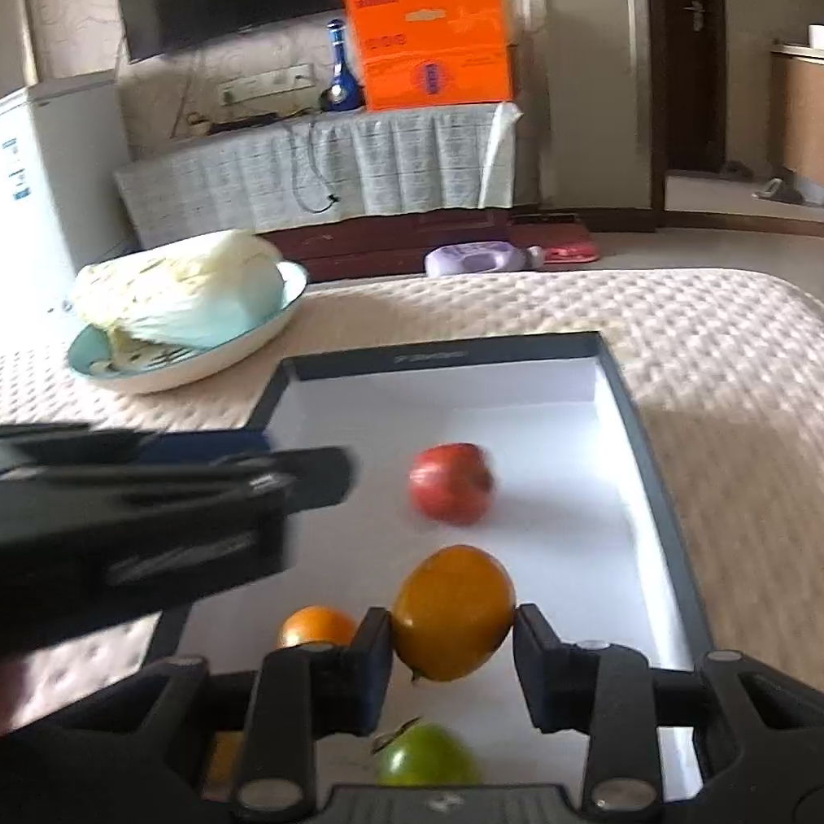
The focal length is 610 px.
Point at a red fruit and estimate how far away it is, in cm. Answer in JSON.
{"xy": [450, 481], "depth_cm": 24.8}
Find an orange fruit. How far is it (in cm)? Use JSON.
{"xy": [455, 606], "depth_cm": 13.2}
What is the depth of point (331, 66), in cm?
168.0
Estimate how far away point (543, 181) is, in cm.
189.8
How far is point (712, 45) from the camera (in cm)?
241.9
